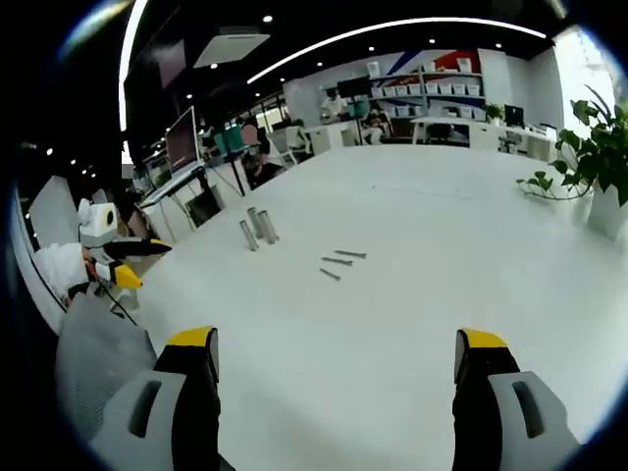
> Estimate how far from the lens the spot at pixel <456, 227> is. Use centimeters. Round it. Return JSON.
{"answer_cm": 31}
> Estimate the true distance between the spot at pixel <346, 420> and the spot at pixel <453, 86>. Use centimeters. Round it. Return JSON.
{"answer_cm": 550}
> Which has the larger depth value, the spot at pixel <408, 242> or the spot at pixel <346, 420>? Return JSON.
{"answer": "spot at pixel <408, 242>"}
